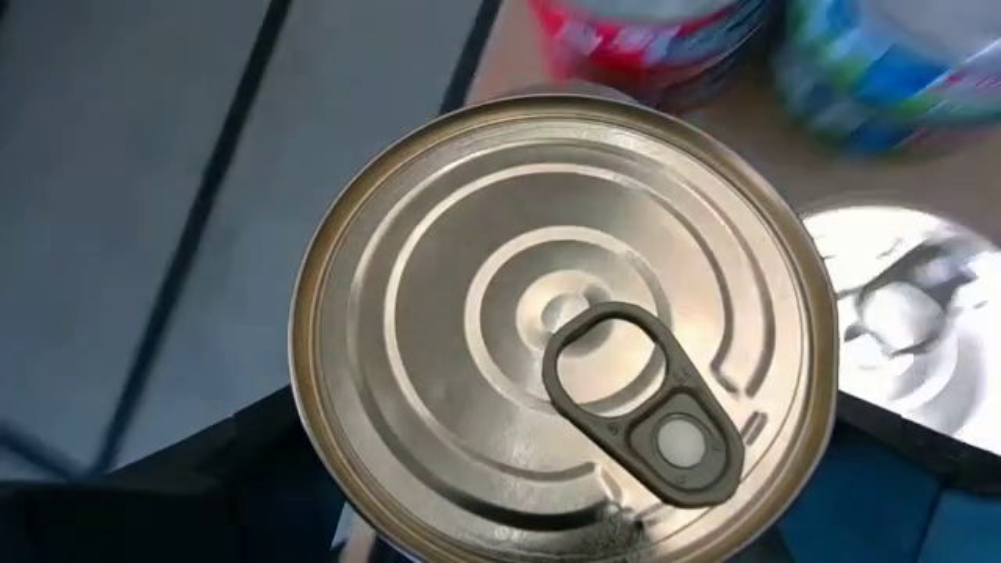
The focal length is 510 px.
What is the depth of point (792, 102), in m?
0.167
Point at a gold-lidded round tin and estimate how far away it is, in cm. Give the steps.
Location: (557, 204)
Edges: (290, 327), (835, 327)
Apparent span = 835 − 290 = 545 px
Actual span ≈ 8.4 cm
Distance from the camera = focal length × actual span / apparent span = 510 × 8.4 / 545 = 7.9 cm
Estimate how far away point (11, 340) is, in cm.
167.0
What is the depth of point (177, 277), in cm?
153.9
